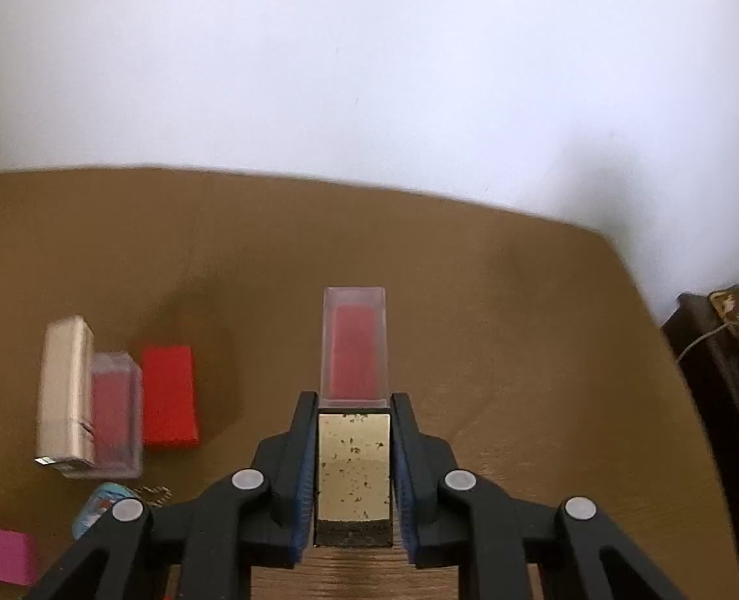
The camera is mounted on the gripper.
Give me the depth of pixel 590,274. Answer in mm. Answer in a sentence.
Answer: From the lens, pixel 590,274 is about 371 millimeters away.
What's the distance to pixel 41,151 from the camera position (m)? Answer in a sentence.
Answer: Along the camera's viewing axis, pixel 41,151 is 0.339 meters out.
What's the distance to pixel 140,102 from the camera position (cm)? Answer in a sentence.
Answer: The estimated depth of pixel 140,102 from the camera is 33.3 centimeters.
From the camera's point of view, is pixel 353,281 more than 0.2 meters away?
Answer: yes
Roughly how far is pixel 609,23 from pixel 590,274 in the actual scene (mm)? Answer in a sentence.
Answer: distance from pixel 609,23 to pixel 590,274 is roughly 273 millimeters
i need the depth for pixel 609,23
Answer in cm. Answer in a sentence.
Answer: Pixel 609,23 lies at roughly 28.4 centimeters from the camera.
